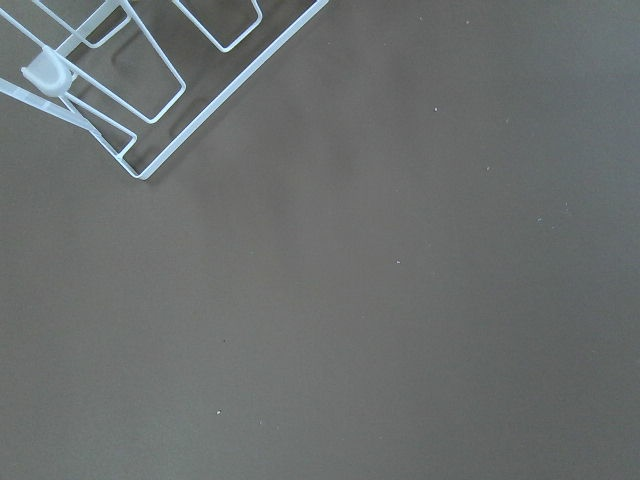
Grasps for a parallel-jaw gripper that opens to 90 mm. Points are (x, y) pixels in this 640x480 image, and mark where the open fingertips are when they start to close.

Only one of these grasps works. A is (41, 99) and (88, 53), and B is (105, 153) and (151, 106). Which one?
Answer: A

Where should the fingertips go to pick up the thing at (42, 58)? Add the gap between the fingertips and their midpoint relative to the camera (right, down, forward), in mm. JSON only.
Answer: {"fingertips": [[52, 113], [95, 55]], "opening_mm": 43, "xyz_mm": [-146, -94, 275]}

